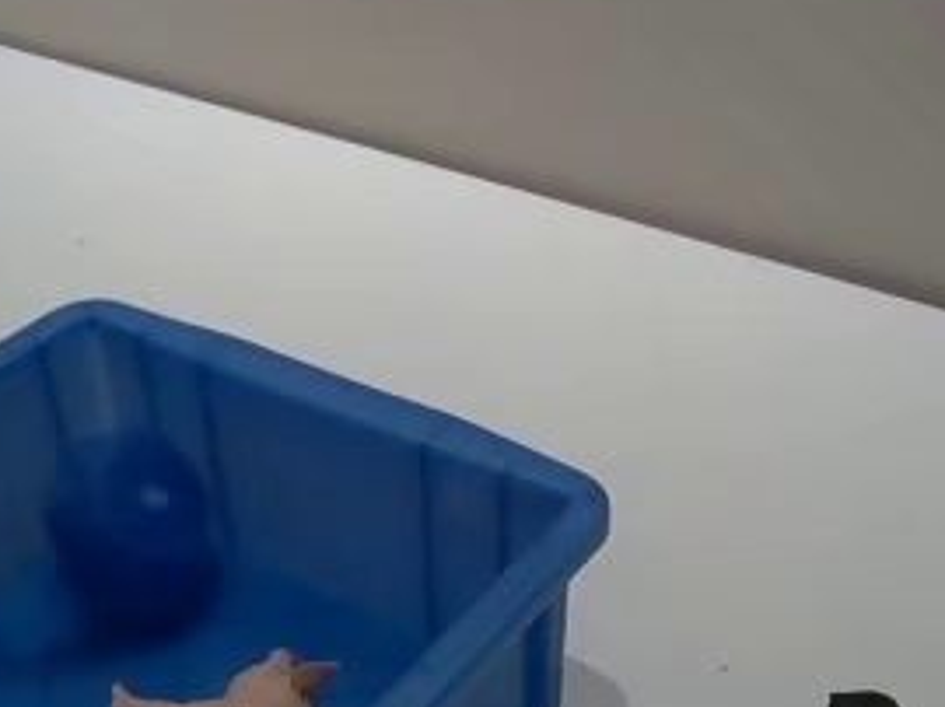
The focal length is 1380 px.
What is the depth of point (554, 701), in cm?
35.5
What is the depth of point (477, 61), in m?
0.606
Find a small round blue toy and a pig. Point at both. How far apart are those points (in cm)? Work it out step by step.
Small round blue toy: pixel (127, 516), depth ≈ 37.3 cm
Pig: pixel (274, 694), depth ≈ 33.3 cm
Gap across the image ≈ 6.1 cm
Depth gap = 37.3 − 33.3 = 4.0 cm
Total distance = √(gap across the image² + depth gap²) = √(6.1² + 4.0²) = 7.3 cm
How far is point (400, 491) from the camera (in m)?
0.360
